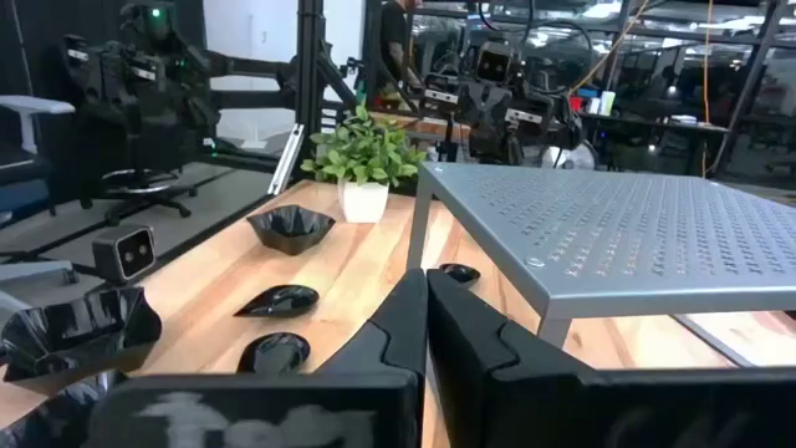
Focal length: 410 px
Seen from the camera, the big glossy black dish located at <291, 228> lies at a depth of 0.533 m.
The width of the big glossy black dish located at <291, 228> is 0.092 m.
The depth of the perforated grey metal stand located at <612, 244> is 0.224 m.
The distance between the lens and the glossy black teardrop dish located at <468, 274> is 0.487 m.
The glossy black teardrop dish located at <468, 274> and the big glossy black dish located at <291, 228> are 0.236 m apart.
